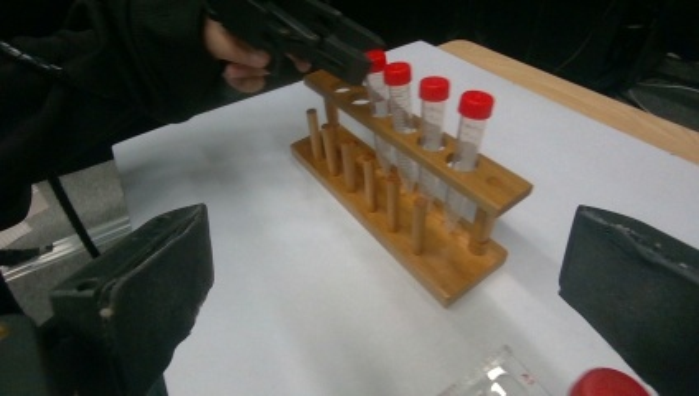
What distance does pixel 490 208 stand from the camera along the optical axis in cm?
22.4

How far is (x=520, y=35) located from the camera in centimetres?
147.3

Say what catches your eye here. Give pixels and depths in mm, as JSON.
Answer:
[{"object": "wooden rack", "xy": [449, 264], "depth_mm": 275}]

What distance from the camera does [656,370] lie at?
0.217 feet

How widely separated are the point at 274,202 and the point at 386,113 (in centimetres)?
14.3

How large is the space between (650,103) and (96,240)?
2.234 meters

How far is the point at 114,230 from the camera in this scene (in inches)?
49.08

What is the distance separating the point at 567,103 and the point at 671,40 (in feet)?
5.538

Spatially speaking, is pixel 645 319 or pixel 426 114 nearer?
pixel 645 319

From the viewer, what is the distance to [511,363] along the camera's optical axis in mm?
167

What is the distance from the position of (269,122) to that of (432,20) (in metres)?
1.259

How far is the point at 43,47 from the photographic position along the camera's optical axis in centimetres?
28.2

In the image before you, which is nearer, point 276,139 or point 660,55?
point 276,139

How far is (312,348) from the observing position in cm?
25.1

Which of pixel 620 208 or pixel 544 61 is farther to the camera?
pixel 544 61

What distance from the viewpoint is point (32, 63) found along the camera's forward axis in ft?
0.897

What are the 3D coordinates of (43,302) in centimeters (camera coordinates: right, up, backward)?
(-91.5, -31.5, -106.6)

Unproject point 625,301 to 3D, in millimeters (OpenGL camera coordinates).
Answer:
(55, -21, -71)
